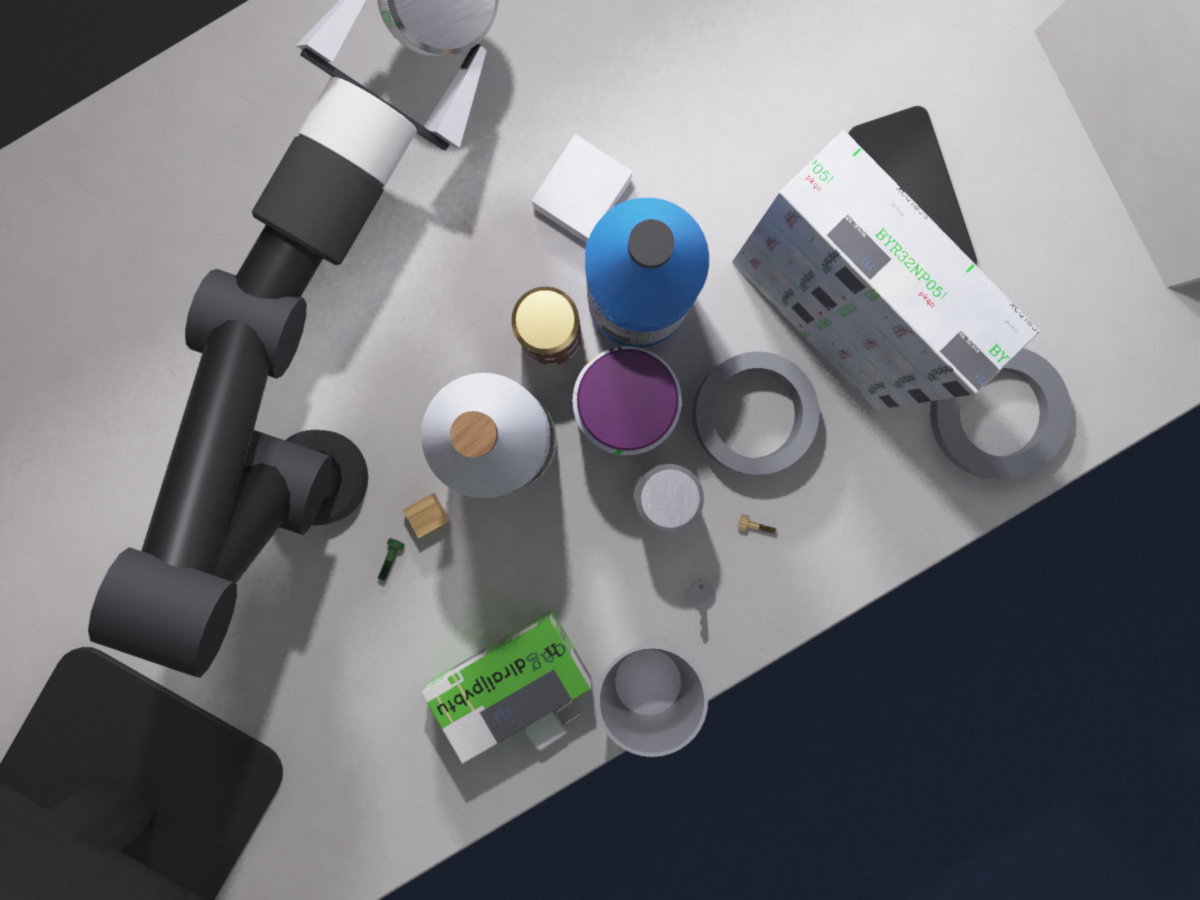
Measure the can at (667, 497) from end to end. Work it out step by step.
Real span ≈ 5.5 cm
Endpoints: (632, 497), (703, 497)
Span in pixels = 703 - 632 = 71 px
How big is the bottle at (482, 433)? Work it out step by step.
Real span ≈ 9.0 cm
Endpoints: (440, 391), (531, 482)
Span in pixels = sqrt((531 - 440)^2 + (482 - 391)^2) = 129 px
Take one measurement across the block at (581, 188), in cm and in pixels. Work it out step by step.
Real span ≈ 7.0 cm
Endpoints: (559, 223), (605, 154)
Span in pixels = sqrt((605 - 559)^2 + (223 - 154)^2) = 83 px
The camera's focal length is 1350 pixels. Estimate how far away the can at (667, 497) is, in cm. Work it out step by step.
Distance = focal length * real span / span in pixels = 1350 * 5.5 / 71 = 104.6 cm
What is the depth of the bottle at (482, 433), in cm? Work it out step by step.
Distance = focal length * real span / span in pixels = 1350 * 9.0 / 129 = 94.2 cm
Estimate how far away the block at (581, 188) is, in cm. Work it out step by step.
Distance = focal length * real span / span in pixels = 1350 * 7.0 / 83 = 113.9 cm
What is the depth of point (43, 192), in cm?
118.3
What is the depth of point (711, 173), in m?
1.183
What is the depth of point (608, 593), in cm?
118.1
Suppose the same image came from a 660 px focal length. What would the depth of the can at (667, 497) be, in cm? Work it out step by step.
Distance = focal length * real span / span in pixels = 660 * 5.5 / 71 = 51.1 cm
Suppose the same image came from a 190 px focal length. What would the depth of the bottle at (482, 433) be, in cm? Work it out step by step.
Distance = focal length * real span / span in pixels = 190 * 9.0 / 129 = 13.3 cm
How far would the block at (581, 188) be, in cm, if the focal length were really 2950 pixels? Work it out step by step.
Distance = focal length * real span / span in pixels = 2950 * 7.0 / 83 = 248.8 cm
